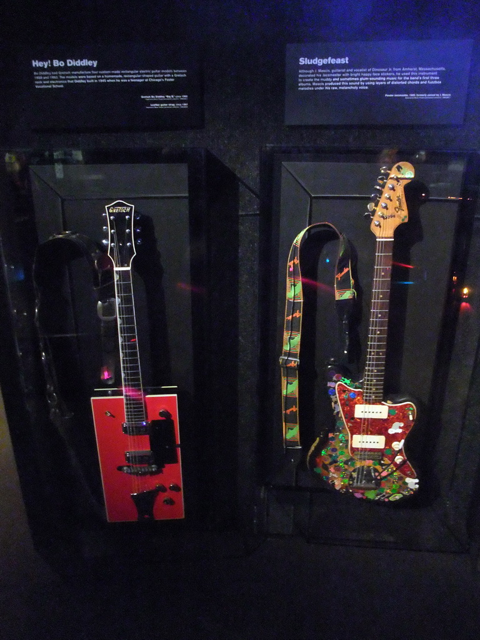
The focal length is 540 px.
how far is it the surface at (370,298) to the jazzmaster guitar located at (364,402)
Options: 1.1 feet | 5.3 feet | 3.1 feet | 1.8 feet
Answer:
1.1 feet
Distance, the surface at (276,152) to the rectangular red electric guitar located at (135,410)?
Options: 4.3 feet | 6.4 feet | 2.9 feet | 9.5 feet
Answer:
2.9 feet
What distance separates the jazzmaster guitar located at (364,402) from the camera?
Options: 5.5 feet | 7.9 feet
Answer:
5.5 feet
